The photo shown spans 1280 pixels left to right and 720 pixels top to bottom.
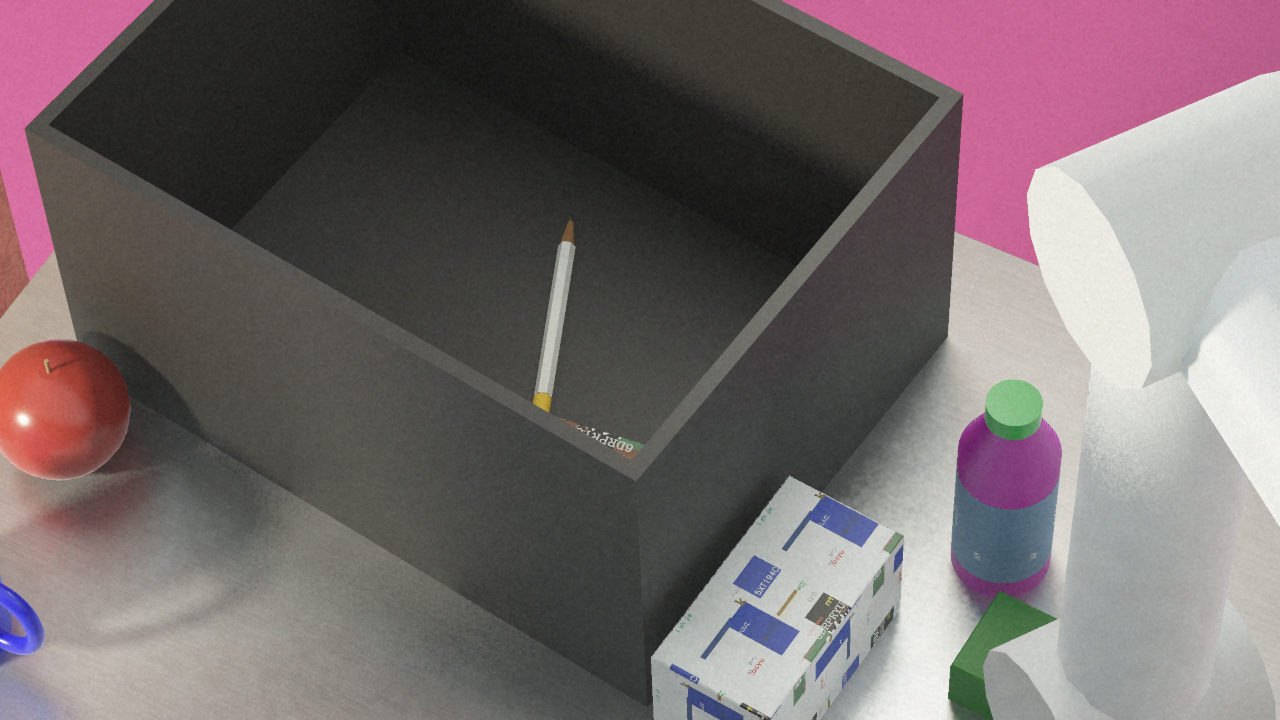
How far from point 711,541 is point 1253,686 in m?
0.34

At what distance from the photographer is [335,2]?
7.449 feet

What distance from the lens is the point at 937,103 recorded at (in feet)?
6.75

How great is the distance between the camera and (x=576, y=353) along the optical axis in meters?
2.24

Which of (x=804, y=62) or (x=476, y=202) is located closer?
(x=804, y=62)

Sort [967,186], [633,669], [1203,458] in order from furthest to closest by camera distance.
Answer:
[967,186]
[633,669]
[1203,458]

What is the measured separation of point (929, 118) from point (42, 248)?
1192 mm

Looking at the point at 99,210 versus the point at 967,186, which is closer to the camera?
the point at 99,210

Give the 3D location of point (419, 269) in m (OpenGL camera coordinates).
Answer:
(-0.129, 0.053, -2.274)

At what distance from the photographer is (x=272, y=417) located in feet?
6.99

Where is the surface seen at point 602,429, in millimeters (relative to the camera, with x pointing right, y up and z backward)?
(-21, -40, -2205)

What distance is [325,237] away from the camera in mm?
2290

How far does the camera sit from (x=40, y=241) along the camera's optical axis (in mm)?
3070

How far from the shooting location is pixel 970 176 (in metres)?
3.08

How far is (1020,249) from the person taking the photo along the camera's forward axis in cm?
303.9

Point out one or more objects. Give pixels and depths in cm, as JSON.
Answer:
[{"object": "pencil", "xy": [555, 319], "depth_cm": 223.9}]

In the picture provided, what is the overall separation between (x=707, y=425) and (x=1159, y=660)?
30.5 centimetres

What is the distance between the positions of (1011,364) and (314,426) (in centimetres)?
41.0
